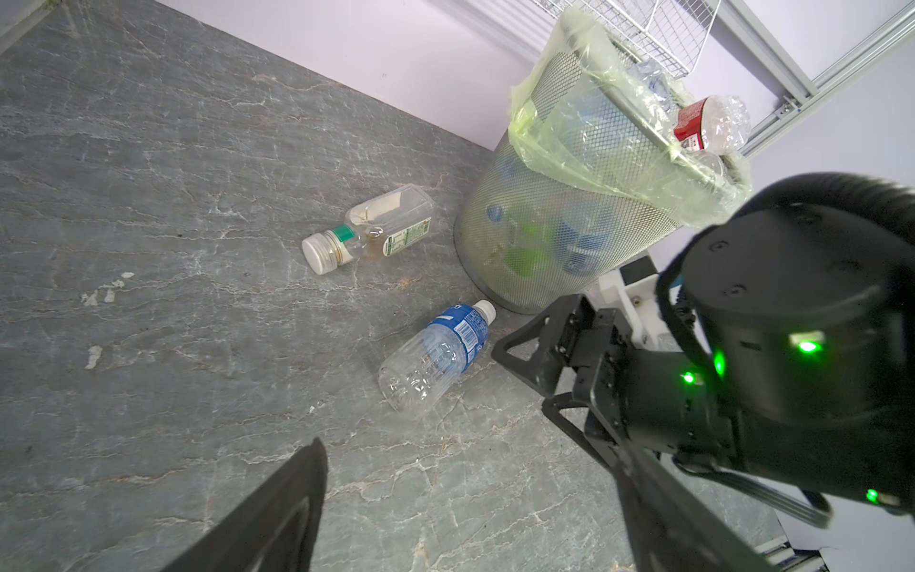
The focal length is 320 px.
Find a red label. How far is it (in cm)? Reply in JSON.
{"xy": [687, 129], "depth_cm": 37.6}
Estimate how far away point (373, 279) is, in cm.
40.0
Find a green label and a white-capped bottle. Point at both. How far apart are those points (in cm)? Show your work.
Green label: at (344, 233), depth ~ 35.8 cm
White-capped bottle: at (421, 370), depth ~ 30.8 cm
Offset across the image ~ 15.9 cm
Depth offset = 35.8 - 30.8 = 5.0 cm
Total distance = sqrt(offset across the image**2 + depth offset**2) = sqrt(15.9**2 + 5.0**2) = 16.7 cm
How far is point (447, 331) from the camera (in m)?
0.341
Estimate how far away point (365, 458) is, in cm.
30.1
